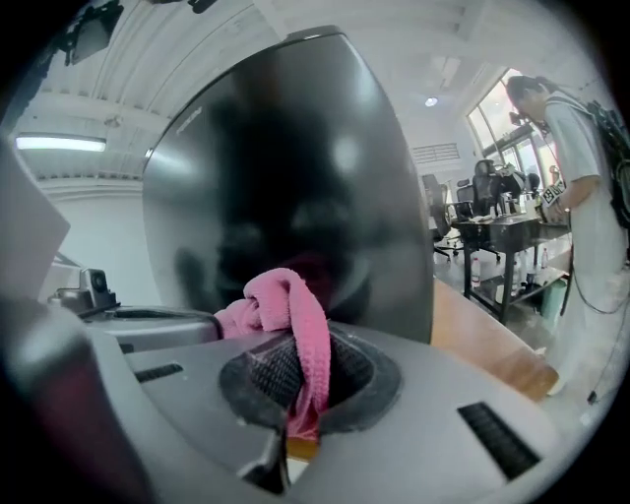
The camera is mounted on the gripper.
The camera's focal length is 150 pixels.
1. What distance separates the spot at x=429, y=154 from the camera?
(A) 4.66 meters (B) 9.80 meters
(A) 4.66 meters
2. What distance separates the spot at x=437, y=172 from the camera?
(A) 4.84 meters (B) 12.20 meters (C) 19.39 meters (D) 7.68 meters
(A) 4.84 meters
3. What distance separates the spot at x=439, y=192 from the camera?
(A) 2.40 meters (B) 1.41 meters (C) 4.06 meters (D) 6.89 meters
(B) 1.41 meters
